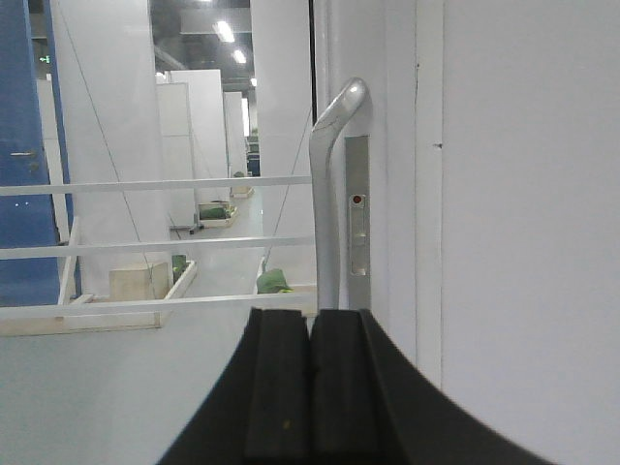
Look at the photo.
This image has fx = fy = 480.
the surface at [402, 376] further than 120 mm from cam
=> No
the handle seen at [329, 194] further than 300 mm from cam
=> Yes
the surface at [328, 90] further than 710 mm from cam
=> No
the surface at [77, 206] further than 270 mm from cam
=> Yes
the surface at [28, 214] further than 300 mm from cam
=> Yes
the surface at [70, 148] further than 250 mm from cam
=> Yes
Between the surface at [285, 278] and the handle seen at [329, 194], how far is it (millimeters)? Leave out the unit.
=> 144
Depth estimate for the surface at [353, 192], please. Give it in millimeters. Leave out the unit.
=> 510
